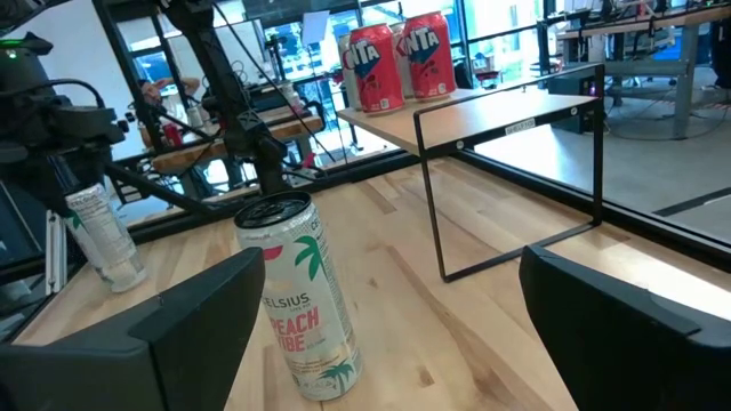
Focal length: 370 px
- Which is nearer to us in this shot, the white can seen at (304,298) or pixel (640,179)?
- The white can seen at (304,298).
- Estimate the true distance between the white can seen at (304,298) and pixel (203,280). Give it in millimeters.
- 163 millimeters.
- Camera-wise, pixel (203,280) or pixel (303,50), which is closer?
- Pixel (203,280).
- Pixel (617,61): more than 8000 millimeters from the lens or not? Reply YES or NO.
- NO.
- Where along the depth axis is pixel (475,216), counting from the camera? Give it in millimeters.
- 511 millimeters.
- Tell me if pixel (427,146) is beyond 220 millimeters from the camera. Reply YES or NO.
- YES.
